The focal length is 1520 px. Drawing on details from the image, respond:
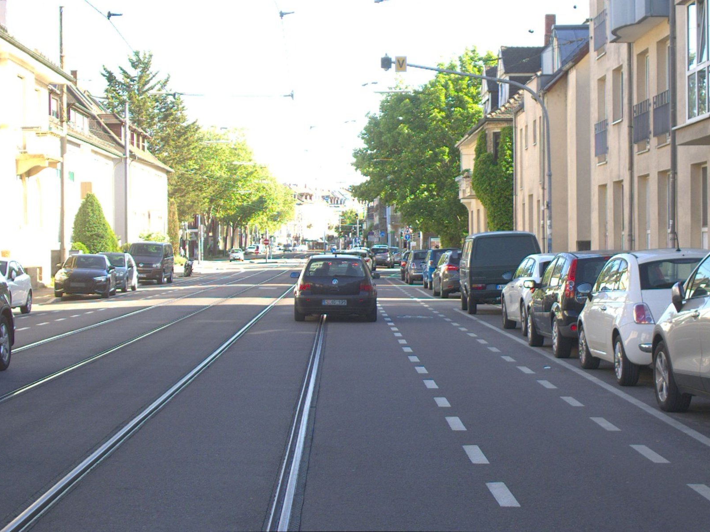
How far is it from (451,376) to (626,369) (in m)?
2.15

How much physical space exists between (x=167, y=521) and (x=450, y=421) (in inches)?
208

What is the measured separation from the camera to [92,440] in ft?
39.3

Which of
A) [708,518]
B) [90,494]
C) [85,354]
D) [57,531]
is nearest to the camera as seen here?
[57,531]

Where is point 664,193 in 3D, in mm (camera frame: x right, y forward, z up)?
(6637, 32625, 1533)

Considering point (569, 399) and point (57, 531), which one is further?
point (569, 399)

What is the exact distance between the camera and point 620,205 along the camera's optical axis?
39.1 m

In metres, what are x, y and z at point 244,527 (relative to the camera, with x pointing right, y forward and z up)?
(-0.60, 8.31, -1.42)

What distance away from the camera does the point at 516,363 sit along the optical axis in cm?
2006

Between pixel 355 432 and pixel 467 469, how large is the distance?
213cm

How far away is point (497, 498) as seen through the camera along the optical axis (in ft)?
30.6

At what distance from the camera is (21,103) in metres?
52.3

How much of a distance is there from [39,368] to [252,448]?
321 inches

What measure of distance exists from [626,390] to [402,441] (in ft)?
17.0

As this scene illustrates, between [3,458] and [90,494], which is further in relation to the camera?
[3,458]

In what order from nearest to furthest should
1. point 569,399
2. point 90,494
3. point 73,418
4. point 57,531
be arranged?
point 57,531
point 90,494
point 73,418
point 569,399

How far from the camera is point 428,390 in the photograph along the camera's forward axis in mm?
16136

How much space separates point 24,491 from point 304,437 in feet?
10.8

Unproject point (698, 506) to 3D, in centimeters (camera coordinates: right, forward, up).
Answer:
(208, 921, -144)

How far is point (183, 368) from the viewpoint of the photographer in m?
18.9

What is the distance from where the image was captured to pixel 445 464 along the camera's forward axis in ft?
35.4

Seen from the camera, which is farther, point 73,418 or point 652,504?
point 73,418

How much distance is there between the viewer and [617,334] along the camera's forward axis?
17.5 metres
